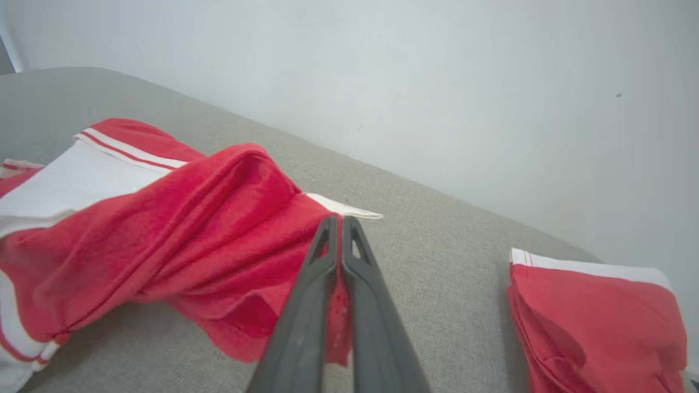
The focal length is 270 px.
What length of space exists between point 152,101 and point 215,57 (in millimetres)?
217

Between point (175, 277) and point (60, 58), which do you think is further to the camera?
point (60, 58)

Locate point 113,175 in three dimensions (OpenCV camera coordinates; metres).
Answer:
(-0.173, -0.030, 0.187)

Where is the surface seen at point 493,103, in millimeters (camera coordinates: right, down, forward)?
(237, -187, 432)

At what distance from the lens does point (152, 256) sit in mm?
128

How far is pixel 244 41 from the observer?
1.641 ft

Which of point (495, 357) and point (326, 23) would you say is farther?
point (326, 23)

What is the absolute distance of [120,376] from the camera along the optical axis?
0.139 metres

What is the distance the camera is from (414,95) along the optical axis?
46.1cm

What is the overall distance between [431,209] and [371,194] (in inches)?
3.22

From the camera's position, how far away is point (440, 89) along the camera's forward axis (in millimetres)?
445

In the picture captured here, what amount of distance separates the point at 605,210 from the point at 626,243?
84 mm

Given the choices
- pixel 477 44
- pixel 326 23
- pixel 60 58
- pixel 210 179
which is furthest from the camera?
pixel 60 58

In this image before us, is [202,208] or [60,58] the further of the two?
[60,58]

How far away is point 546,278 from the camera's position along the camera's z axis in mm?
230

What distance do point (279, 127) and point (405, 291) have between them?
0.472 m

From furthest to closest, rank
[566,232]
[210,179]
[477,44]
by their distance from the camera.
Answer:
[566,232] > [477,44] > [210,179]

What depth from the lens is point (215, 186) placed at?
12.8cm

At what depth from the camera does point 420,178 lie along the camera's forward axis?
0.532m

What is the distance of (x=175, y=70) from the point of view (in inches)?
22.63

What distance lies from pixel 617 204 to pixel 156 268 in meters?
0.647

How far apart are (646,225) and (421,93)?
1.517ft

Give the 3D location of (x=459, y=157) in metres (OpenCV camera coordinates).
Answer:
(0.202, -0.111, 0.489)
